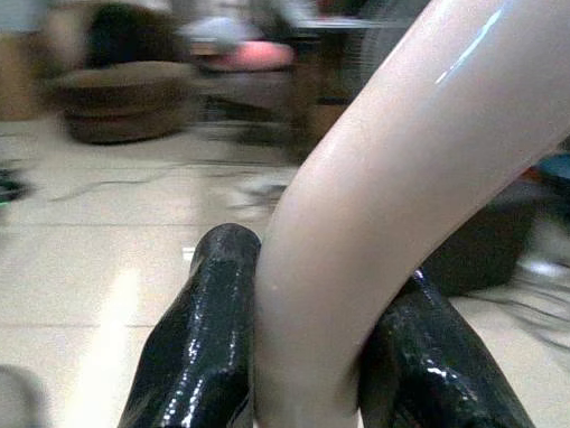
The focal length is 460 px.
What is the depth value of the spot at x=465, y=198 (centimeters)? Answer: Roughly 6.3 cm from the viewpoint.
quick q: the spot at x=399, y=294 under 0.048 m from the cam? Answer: No.
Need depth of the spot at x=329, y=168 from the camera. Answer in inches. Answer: About 2.5 in from the camera.
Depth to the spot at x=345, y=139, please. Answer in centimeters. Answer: That's 6.4 cm.
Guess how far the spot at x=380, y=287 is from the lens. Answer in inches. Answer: Roughly 2.5 in.
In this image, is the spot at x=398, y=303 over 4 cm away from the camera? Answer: Yes.
